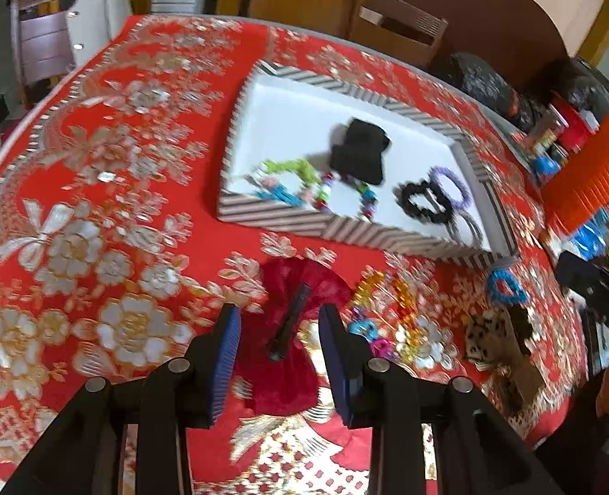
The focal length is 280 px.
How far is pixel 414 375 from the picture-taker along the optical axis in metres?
0.20

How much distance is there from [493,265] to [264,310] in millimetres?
257

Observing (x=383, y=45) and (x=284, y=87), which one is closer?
(x=284, y=87)

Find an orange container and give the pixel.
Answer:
[594,169]

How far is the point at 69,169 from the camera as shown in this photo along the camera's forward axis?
0.623 feet

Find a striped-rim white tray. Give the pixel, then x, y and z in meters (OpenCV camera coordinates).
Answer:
[280, 224], at (-0.018, -0.017, 0.213)

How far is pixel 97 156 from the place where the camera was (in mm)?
206

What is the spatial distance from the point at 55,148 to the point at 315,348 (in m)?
0.31

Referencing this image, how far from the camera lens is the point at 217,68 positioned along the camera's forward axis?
0.33m

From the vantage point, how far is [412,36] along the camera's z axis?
0.84 metres

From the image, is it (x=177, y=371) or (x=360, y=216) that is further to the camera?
(x=360, y=216)

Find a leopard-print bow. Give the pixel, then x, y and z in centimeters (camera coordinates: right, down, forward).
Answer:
(497, 344), at (18.1, 9.0, 20.7)

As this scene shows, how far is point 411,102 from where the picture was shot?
0.45 meters

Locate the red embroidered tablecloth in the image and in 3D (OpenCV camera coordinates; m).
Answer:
[96, 206], at (-0.169, -0.033, 0.184)

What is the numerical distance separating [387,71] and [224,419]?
0.65 metres

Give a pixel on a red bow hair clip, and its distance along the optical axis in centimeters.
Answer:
(294, 316), 17.2 centimeters

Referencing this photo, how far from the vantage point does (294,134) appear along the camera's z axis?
0.949 ft

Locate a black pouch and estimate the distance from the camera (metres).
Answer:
[361,150], 0.250 metres

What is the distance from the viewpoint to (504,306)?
269 millimetres

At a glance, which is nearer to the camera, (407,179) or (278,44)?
(407,179)

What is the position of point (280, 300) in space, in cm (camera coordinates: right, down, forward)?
(-1.6, 3.6, 19.1)

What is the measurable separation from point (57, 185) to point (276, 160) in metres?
0.21

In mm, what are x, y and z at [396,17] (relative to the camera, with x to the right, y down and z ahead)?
(361, -828, 742)
